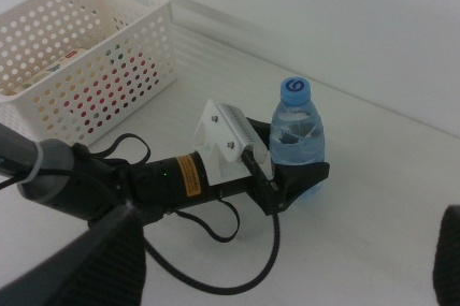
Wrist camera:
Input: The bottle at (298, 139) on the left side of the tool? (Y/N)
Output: N.
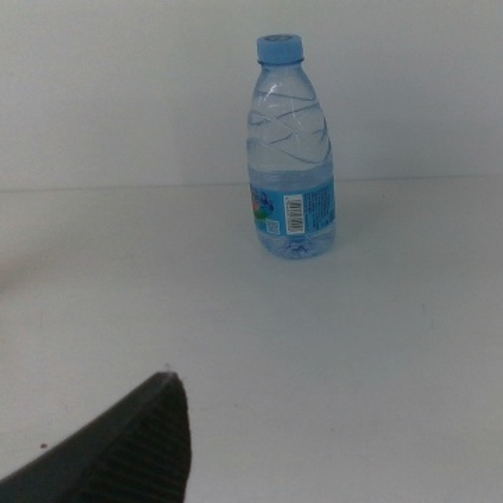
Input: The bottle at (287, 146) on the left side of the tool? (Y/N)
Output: Y.
